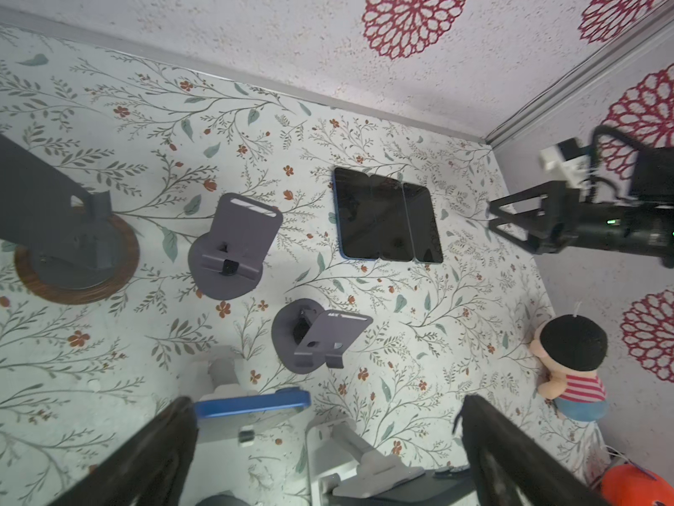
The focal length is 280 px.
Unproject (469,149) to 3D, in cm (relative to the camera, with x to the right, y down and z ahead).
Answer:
(32.9, -24.3, 70.9)

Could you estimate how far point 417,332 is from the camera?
0.450 metres

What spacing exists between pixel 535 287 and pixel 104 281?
0.779 meters

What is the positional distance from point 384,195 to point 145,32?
414 mm

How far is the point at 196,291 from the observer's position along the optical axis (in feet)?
1.042

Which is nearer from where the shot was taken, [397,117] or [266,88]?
[266,88]

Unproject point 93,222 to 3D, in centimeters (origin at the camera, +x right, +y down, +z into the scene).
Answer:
(-21.3, -2.5, 24.5)

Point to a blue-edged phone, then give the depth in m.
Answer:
(251, 403), 0.153 m

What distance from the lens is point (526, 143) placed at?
2.461 ft

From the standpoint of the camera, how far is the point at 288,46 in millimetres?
456

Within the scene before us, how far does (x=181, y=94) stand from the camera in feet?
1.258

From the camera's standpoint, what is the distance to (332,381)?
36.0cm

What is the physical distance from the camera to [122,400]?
0.853 feet

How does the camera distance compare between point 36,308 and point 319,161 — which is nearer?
point 36,308

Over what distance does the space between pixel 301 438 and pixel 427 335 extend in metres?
0.240

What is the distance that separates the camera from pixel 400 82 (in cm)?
57.5

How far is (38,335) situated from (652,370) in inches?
37.87

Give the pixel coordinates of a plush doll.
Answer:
(571, 364)

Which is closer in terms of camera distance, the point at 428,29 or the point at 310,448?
the point at 310,448
